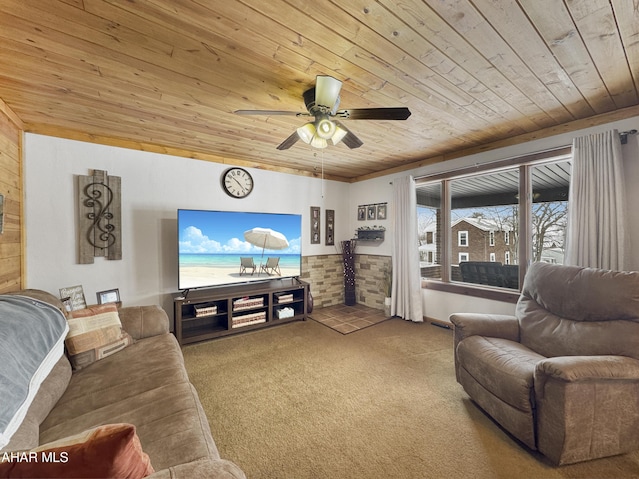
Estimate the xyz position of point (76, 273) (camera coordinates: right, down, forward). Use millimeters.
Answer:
(-2559, 359, 2838)

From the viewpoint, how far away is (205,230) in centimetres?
332

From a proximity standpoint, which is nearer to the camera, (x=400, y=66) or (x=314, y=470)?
(x=314, y=470)

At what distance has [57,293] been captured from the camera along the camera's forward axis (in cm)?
276

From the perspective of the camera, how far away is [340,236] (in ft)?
16.5

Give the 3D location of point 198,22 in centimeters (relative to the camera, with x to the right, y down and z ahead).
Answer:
(-62, -110, 137)

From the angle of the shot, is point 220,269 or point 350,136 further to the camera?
point 220,269

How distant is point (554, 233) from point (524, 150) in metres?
0.96

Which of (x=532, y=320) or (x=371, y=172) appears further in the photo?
(x=371, y=172)

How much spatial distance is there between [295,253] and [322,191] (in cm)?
137

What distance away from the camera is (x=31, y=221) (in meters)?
2.63

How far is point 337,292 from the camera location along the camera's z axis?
493cm

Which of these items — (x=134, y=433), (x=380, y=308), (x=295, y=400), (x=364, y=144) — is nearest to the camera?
(x=134, y=433)

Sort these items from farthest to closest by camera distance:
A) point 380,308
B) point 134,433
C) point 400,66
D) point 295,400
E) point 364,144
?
1. point 380,308
2. point 364,144
3. point 295,400
4. point 400,66
5. point 134,433

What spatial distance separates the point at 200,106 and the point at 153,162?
55.5 inches

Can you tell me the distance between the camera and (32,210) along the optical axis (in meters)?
2.63

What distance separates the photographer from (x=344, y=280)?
4.92 m

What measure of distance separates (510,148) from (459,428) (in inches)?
115

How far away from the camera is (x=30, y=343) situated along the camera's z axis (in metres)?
1.29

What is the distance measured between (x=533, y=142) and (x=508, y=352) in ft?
7.58

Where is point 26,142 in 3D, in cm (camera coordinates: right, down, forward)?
(-283, -93, 260)

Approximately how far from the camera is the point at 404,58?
5.47ft

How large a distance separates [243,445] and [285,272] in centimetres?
239
